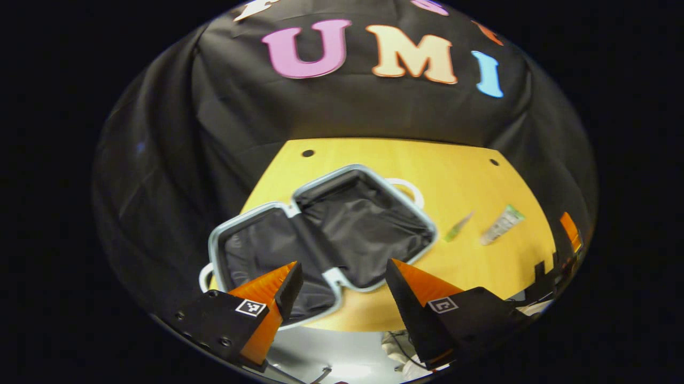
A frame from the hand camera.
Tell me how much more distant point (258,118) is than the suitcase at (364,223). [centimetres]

19.4 cm

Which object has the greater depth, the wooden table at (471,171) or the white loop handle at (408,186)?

the wooden table

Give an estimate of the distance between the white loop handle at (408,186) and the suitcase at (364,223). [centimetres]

16.8 cm

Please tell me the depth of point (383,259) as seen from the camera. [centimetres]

33.6 cm

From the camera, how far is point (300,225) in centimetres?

36.4 cm

